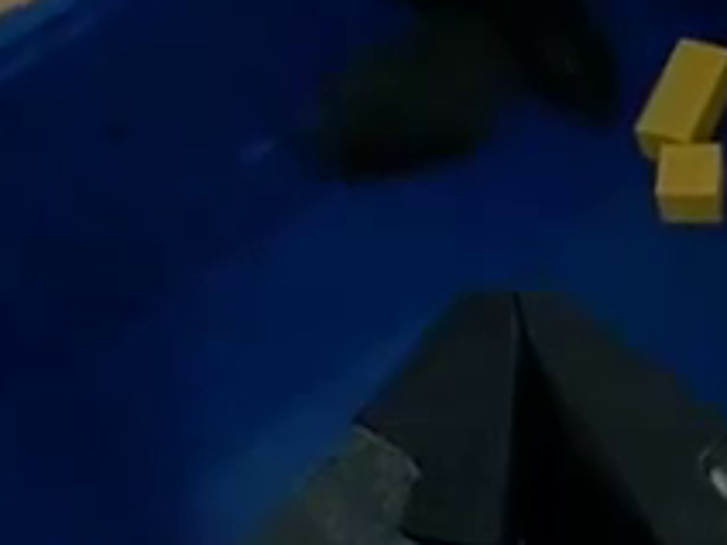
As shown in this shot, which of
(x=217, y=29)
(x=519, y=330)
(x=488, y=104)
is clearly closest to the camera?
(x=519, y=330)

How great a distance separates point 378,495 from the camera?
0.068 m

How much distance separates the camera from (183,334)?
24.02 inches

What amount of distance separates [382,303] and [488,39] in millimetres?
248

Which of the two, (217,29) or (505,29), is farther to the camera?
(217,29)

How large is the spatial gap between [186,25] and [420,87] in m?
0.205

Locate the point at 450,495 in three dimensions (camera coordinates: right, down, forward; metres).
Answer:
(0.005, 0.013, 0.068)

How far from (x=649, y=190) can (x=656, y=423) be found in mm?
513

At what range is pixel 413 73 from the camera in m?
0.346

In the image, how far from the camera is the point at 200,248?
2.021 feet

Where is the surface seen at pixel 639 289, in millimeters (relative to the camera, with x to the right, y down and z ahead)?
(136, 8, 546)

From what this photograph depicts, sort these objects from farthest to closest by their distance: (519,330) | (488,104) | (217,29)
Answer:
1. (217,29)
2. (488,104)
3. (519,330)

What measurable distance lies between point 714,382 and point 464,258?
14.2cm

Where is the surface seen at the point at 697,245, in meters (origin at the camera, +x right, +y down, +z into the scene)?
(0.167, -0.014, 0.548)

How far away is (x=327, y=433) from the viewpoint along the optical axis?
558 millimetres

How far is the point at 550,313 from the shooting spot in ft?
0.325

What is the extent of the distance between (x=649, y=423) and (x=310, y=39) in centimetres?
49.1

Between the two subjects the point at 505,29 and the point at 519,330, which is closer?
the point at 519,330

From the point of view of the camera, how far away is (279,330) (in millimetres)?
593

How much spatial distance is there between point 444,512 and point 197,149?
1.693ft

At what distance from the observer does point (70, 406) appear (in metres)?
0.564

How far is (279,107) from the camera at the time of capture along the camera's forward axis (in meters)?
0.572

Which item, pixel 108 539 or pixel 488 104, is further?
pixel 108 539
